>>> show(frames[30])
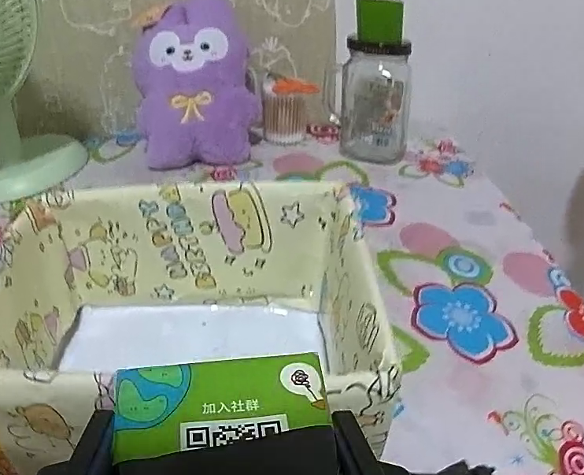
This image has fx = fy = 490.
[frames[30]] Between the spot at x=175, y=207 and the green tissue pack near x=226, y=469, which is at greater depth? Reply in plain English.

It's the spot at x=175, y=207.

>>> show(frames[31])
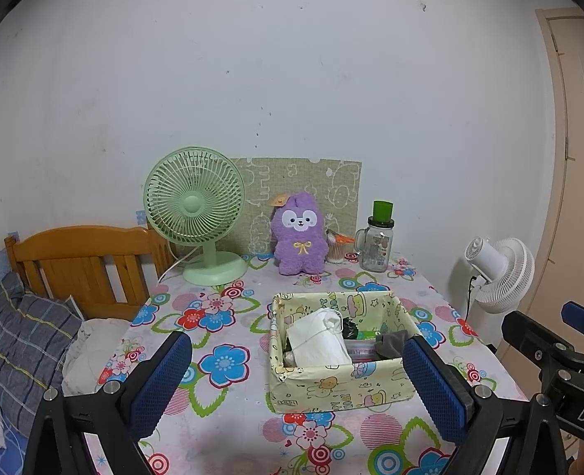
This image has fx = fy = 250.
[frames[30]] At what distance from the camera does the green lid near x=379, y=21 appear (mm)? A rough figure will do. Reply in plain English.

It's about 471 millimetres away.

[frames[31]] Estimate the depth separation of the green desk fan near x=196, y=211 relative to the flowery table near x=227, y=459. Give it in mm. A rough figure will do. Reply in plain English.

I'd say 273 millimetres.

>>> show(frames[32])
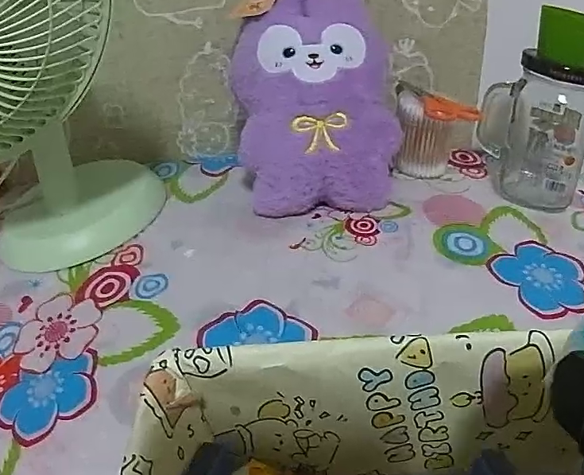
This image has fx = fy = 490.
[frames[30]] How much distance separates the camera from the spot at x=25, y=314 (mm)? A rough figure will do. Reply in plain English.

I'd estimate 234 millimetres.

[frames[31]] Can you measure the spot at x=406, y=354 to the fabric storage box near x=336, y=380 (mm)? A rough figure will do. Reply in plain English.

roughly 171 millimetres

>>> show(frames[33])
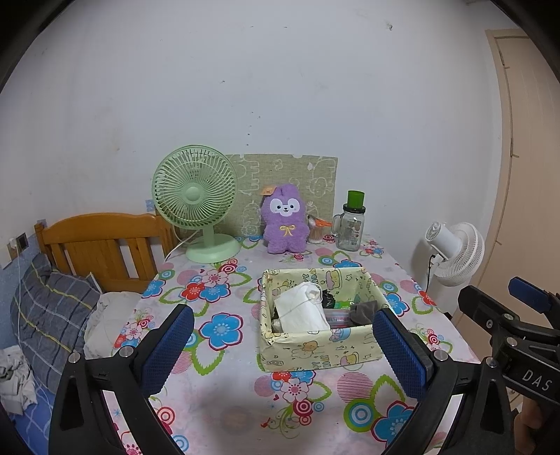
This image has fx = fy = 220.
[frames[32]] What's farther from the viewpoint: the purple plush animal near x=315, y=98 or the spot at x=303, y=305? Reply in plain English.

The purple plush animal near x=315, y=98 is the more distant one.

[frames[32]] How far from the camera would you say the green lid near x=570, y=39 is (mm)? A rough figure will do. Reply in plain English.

The depth is 329 millimetres.

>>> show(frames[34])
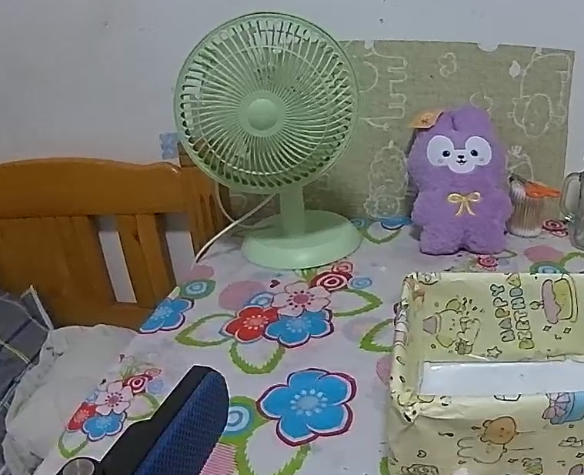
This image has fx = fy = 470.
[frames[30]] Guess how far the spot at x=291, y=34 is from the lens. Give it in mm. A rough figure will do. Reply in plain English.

Roughly 597 millimetres from the viewpoint.

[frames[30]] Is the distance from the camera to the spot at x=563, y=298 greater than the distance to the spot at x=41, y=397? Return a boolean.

True

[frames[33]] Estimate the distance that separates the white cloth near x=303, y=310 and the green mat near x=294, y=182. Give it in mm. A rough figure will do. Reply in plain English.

That's roughly 504 millimetres.

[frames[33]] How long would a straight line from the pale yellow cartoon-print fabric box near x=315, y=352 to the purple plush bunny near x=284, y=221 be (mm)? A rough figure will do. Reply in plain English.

approx 421 millimetres

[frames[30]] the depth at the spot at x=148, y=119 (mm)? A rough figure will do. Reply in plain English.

It's about 512 millimetres away.

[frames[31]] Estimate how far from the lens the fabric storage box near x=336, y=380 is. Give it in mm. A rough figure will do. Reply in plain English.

Its depth is about 236 millimetres.

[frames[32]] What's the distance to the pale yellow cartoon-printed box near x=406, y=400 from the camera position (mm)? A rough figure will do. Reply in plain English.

Depth: 160 millimetres.

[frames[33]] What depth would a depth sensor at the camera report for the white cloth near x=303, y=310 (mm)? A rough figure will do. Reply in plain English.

Approximately 286 millimetres.

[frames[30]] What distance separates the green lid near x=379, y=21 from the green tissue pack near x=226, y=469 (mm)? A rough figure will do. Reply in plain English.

It's about 483 millimetres.

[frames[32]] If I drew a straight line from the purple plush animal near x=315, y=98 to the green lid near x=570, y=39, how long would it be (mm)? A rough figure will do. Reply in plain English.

It's about 215 millimetres.

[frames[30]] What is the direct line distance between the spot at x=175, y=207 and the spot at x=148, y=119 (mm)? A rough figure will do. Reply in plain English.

Around 275 millimetres.

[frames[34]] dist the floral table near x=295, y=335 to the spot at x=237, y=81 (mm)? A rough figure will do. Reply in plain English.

Estimated: 277 millimetres.

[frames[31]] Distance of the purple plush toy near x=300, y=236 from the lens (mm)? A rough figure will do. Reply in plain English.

About 629 millimetres.

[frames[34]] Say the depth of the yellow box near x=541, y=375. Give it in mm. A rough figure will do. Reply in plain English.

It's 349 millimetres away.

